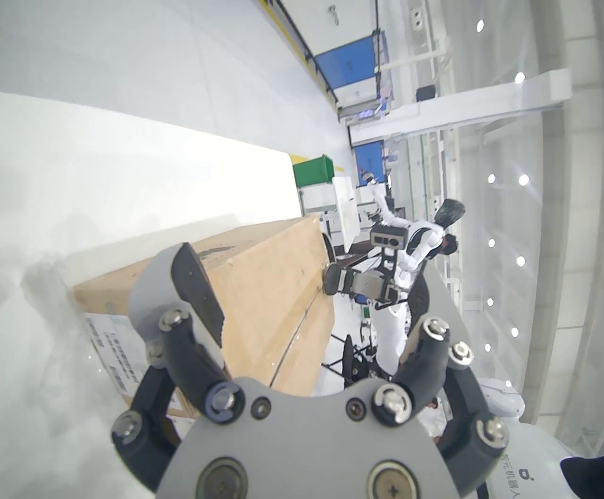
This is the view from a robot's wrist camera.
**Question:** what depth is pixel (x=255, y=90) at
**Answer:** Approx. 187.0 centimeters

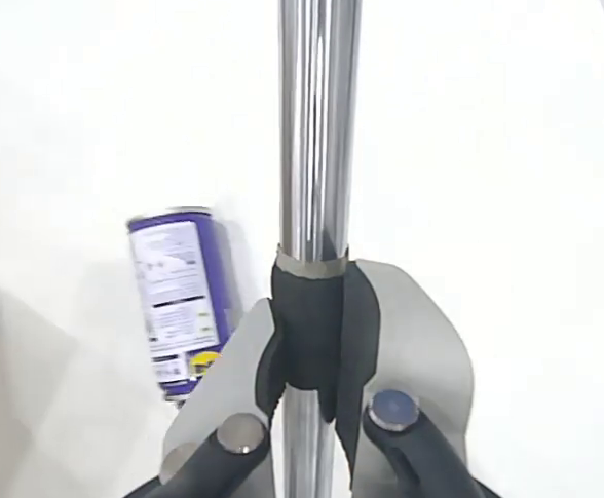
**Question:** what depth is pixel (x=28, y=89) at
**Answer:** Approx. 32.3 centimeters

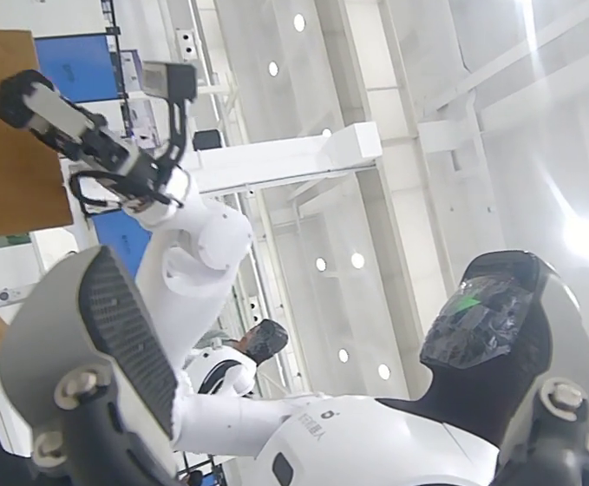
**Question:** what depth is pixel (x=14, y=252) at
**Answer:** Approx. 227.6 centimeters

